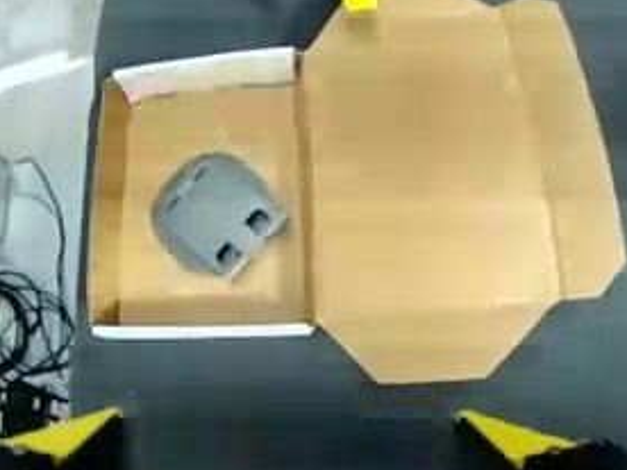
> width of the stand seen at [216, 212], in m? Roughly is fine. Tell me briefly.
Just about 0.08 m.
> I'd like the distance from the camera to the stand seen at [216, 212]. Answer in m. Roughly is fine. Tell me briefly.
Depth: 0.32 m.
